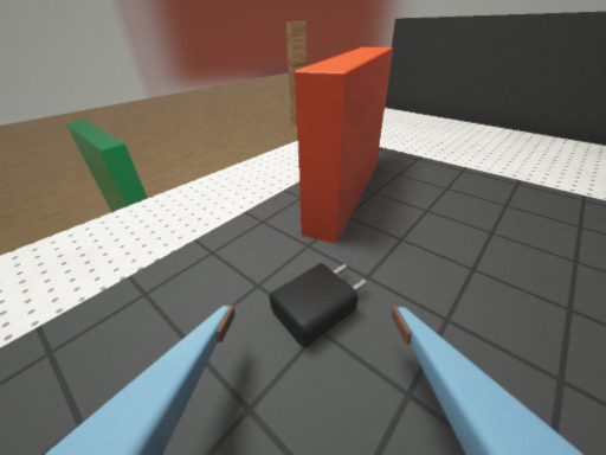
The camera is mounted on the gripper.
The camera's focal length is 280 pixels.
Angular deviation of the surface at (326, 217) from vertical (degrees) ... 0
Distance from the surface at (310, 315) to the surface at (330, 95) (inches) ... 5.3
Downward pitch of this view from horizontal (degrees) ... 37
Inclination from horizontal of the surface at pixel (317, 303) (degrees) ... 1
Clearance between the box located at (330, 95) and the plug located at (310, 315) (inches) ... 1.4
